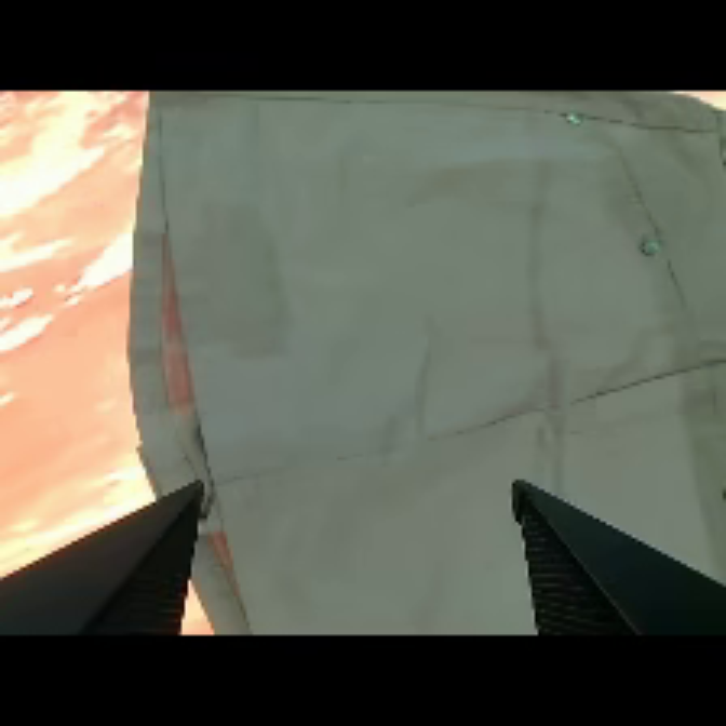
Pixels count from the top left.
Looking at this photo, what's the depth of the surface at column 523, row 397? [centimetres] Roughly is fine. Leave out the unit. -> 42
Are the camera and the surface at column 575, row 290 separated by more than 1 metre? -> No
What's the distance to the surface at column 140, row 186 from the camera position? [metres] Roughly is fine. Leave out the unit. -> 0.41
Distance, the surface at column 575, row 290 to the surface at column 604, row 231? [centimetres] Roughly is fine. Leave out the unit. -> 4
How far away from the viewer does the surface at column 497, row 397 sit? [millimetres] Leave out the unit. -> 414
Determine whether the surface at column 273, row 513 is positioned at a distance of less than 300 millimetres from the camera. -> No
